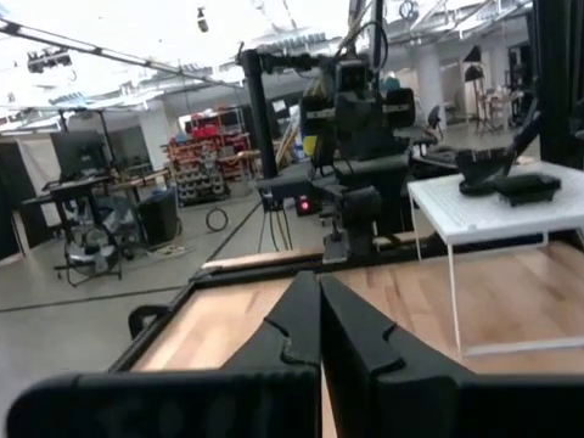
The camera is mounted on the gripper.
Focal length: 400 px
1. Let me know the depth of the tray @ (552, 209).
Depth: 42.0 cm.
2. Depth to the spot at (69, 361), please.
216.2 cm from the camera.
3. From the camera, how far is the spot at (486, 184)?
The camera is 53.1 cm from the spot at (486, 184).
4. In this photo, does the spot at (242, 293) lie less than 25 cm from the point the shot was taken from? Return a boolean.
False
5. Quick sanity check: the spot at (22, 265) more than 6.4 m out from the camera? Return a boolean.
False
